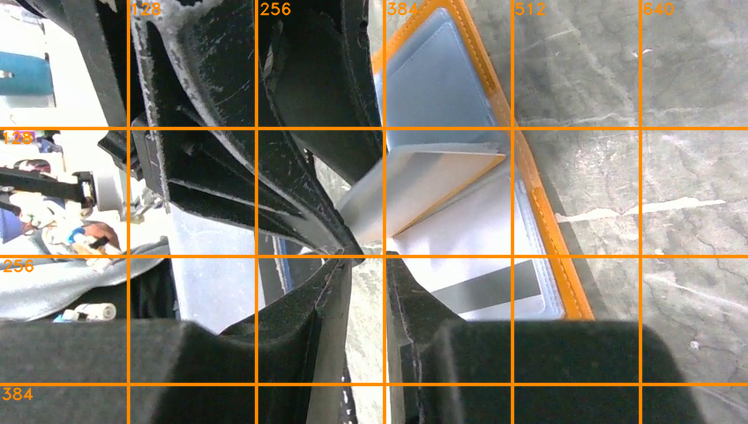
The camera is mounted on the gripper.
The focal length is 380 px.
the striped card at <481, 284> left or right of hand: right
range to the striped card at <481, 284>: 173 mm
